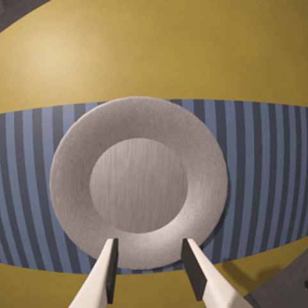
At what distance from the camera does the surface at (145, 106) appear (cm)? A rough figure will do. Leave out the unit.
19
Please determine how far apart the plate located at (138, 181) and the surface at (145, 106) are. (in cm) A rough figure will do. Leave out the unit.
8
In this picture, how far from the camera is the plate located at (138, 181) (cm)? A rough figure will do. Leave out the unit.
21
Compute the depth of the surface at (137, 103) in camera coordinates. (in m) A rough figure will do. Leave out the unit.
0.19
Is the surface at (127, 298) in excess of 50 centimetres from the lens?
no
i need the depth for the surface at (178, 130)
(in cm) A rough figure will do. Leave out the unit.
20
